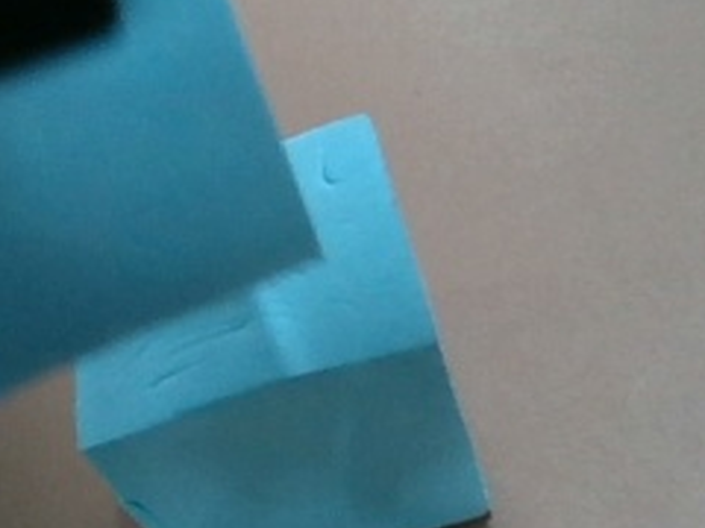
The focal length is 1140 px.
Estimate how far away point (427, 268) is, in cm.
26.4
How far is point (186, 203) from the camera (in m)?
0.145
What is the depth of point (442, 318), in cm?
25.4
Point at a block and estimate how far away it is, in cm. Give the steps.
Pixel: (277, 429)
Edges: (76, 420), (430, 312)
Span in the image = sqrt((430 - 76)**2 + (420 - 312)**2) = 370 px
Physical span ~ 6.3 cm
Depth = focal length * physical span / span in the image = 1140 * 6.3 / 370 = 19.4 cm
